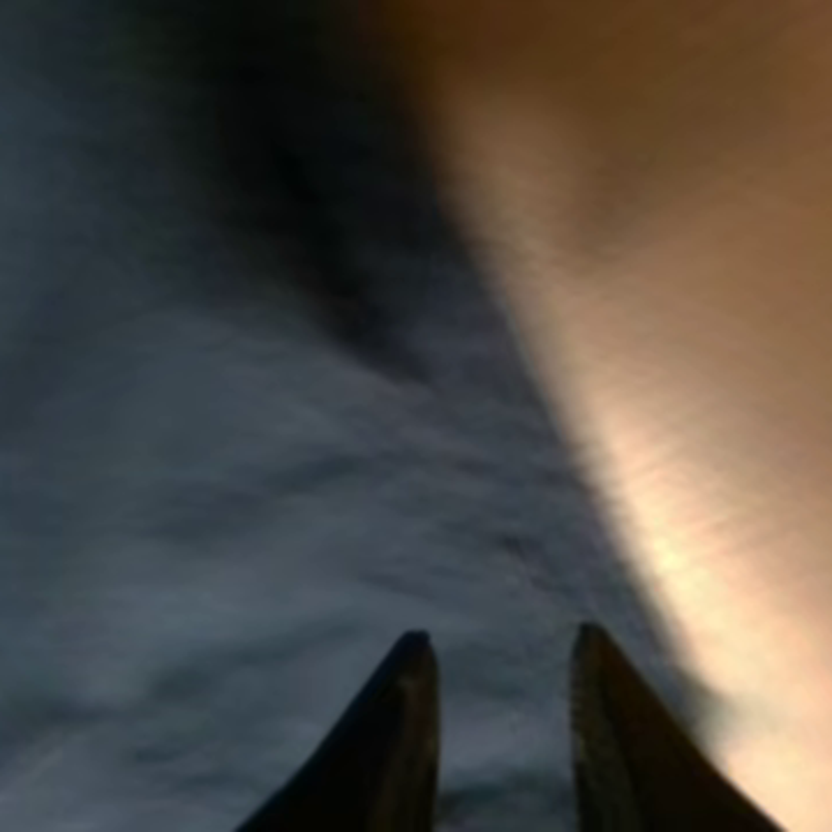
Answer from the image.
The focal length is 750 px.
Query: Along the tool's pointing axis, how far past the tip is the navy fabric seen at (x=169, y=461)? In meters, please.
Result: 0.053 meters
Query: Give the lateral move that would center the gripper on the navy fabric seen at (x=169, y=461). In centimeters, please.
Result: 6.3 centimeters left
